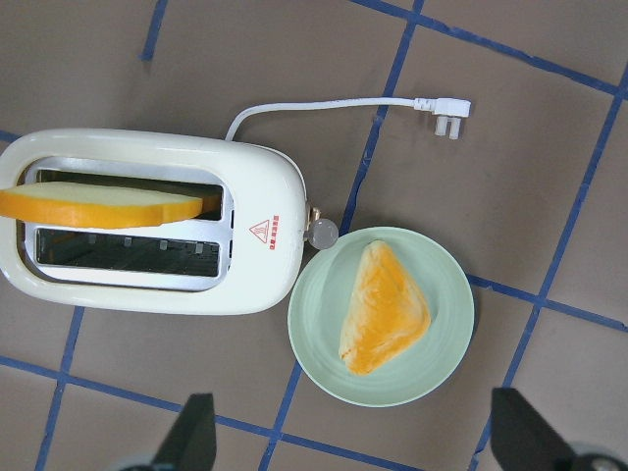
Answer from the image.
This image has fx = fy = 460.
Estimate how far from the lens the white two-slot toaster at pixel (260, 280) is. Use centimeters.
33.5 cm

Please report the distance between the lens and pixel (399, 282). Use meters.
0.462 m

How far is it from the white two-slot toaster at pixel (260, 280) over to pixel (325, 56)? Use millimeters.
254 mm

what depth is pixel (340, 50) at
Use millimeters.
462 mm

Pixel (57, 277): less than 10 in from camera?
No

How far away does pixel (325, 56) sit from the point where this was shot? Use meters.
0.462 m

